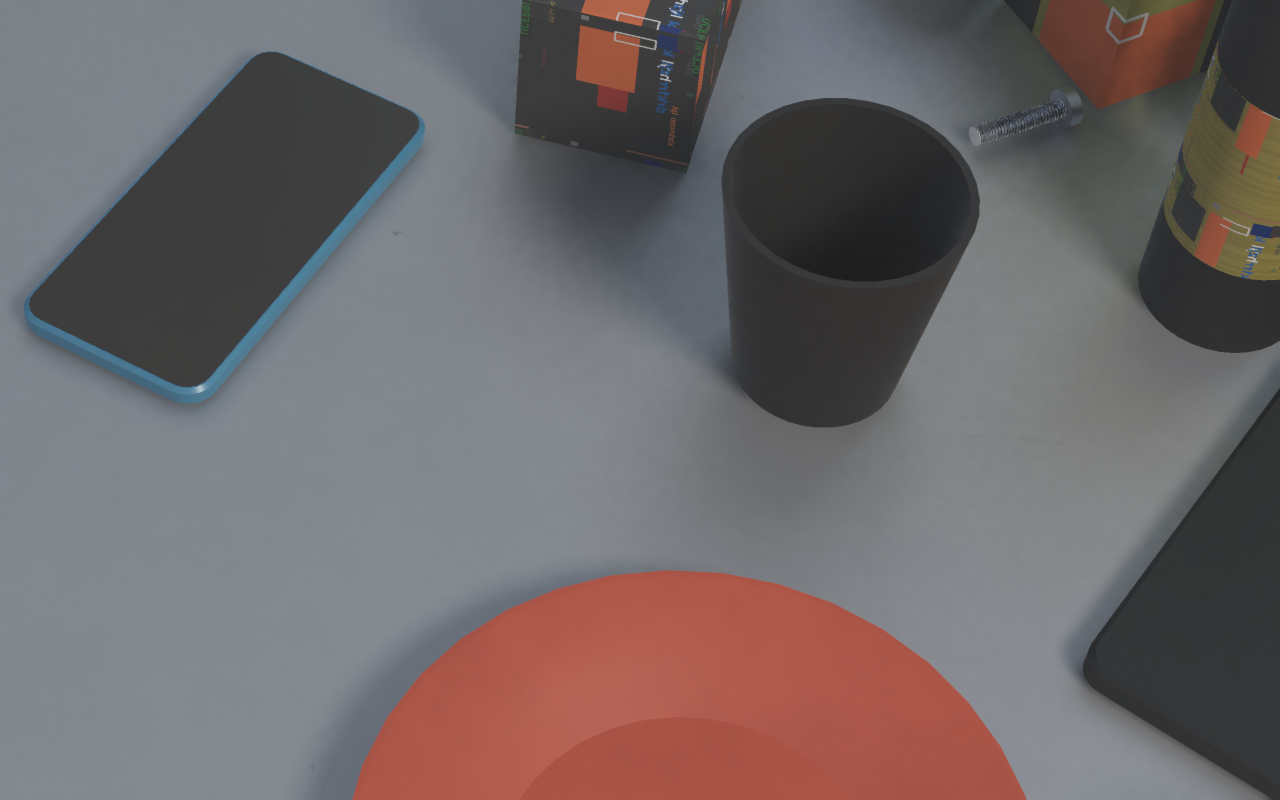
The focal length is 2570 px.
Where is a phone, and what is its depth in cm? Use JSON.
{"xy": [225, 227], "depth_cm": 91.6}
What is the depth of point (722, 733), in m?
0.806
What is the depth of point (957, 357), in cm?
91.6
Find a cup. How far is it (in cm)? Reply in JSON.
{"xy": [841, 224], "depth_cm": 90.0}
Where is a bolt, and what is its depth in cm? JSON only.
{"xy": [1033, 117], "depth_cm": 98.0}
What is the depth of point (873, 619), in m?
0.843
